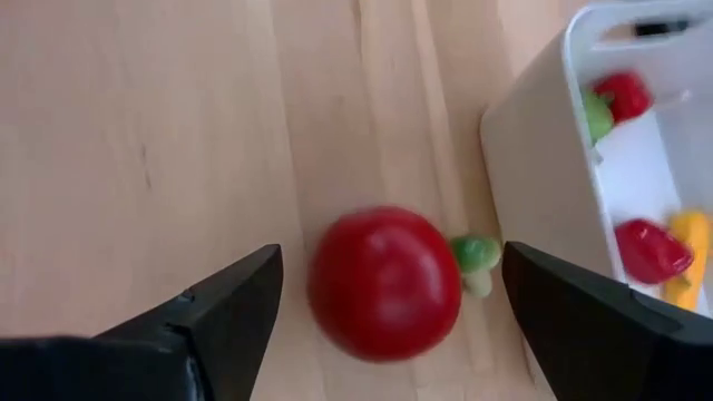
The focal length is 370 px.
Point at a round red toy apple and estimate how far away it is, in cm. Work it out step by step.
Pixel: (384, 277)
Opposite edges: (372, 209), (394, 360)
Apparent size = √((394 - 372)² + (360 - 209)²) = 153 px
Actual size ≈ 6.1 cm
Depth = focal length × actual size / apparent size = 370 × 6.1 / 153 = 14.8 cm
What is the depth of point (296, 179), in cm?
19.7
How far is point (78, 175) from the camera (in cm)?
17.9
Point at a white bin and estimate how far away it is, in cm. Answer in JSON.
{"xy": [568, 193], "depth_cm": 14.8}
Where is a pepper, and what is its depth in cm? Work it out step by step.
Pixel: (657, 256)
Opposite edges: (632, 275), (664, 230)
Apparent size = √((664 - 632)² + (275 - 230)²) = 55 px
Actual size ≈ 3.0 cm
Depth = focal length × actual size / apparent size = 370 × 3.0 / 55 = 20.2 cm
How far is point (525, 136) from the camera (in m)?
0.172
